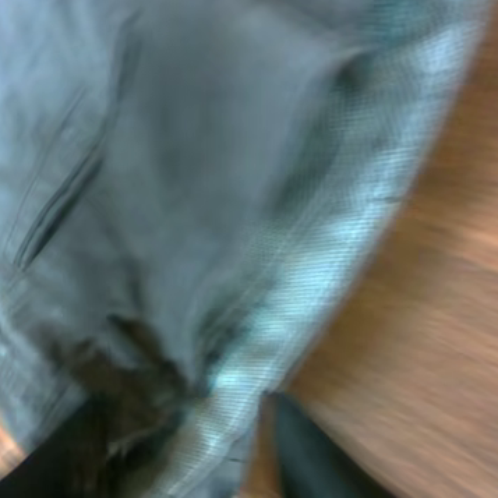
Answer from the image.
Measured at the fingertips, my distance to the grey cloth at <197, 218> is 12.4 cm.
